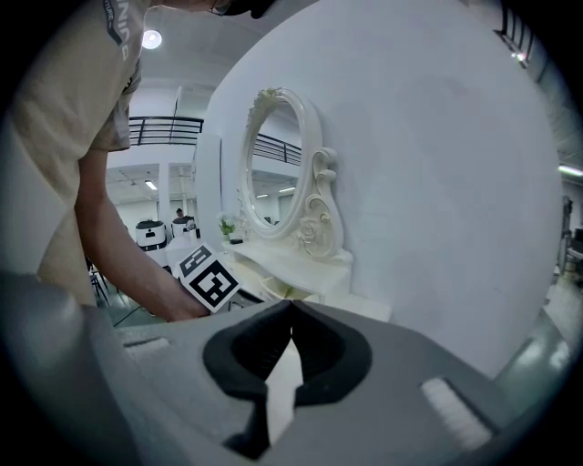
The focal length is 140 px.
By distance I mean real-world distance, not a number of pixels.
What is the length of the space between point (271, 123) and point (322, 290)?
2.467 feet

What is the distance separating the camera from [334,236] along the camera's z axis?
366mm

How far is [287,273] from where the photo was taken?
0.35 m

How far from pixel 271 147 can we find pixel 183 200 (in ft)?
13.18

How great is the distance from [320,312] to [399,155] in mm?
366

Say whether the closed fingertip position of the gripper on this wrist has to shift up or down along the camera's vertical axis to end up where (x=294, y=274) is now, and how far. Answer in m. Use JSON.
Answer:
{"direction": "down", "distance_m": 0.053}

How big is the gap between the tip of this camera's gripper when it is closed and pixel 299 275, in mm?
233

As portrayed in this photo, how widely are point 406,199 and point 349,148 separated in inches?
8.13

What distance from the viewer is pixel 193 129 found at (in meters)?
2.64

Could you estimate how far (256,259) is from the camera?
0.47 m

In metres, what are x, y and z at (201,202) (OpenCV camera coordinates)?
(-0.927, -0.305, 1.237)

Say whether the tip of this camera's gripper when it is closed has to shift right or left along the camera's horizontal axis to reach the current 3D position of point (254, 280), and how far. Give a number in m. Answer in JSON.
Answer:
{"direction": "left", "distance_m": 0.142}

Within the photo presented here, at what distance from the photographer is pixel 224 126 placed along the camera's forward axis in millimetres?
1161

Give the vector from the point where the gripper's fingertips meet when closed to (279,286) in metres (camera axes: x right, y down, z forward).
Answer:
(-0.033, 0.102, 0.274)

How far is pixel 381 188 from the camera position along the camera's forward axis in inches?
11.71

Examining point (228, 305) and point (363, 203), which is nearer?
point (228, 305)

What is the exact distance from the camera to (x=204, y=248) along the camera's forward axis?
0.653 ft

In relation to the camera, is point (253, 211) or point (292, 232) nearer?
point (292, 232)

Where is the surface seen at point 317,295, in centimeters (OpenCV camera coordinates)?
(5.3, 13.6, 28.0)

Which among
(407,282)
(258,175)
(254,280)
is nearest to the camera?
(407,282)

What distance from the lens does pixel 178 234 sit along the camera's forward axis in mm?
2261

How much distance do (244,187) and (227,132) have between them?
87.7cm

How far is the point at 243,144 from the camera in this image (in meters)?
0.68

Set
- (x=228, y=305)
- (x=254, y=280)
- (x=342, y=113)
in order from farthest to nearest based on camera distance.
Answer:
(x=254, y=280) > (x=342, y=113) > (x=228, y=305)

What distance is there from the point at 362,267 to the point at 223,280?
345mm

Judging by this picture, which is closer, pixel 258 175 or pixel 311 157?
pixel 311 157

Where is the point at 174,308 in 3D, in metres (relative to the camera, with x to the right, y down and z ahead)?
(-0.167, 0.107, 0.143)
